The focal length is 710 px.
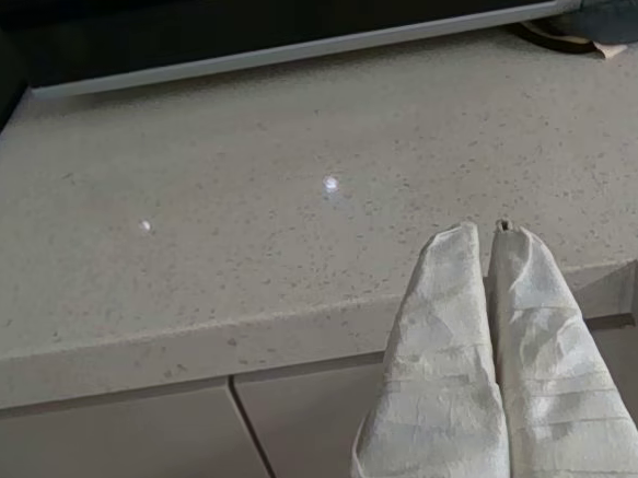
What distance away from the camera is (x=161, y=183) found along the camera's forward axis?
46.5 cm

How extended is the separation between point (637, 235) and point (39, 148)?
41.3 centimetres

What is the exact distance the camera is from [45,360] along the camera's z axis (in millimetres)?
362

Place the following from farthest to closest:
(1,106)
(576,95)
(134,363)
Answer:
(1,106) → (576,95) → (134,363)

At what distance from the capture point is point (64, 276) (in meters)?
0.413

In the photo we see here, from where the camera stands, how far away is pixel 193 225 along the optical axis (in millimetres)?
425

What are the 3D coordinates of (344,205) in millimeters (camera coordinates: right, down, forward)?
(15, -19, 411)

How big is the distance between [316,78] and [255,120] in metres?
0.064

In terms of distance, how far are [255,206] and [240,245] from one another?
3.5 centimetres

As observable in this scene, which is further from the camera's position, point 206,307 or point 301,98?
point 301,98

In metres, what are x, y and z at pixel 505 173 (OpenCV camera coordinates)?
(0.108, -0.038, 0.403)

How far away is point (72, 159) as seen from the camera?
1.685ft

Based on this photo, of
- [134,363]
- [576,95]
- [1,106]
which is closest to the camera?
[134,363]

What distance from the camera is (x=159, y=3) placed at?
18.69 inches

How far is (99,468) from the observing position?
0.420m

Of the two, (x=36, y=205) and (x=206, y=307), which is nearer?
(x=206, y=307)

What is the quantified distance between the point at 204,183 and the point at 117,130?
0.366 ft

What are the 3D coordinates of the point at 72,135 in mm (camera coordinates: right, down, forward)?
(-176, -74, 542)

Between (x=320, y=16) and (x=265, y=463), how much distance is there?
29.1cm

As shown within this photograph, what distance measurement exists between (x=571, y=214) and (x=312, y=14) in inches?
8.86

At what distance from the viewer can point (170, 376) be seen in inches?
14.41

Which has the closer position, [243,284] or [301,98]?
[243,284]

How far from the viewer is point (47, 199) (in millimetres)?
479
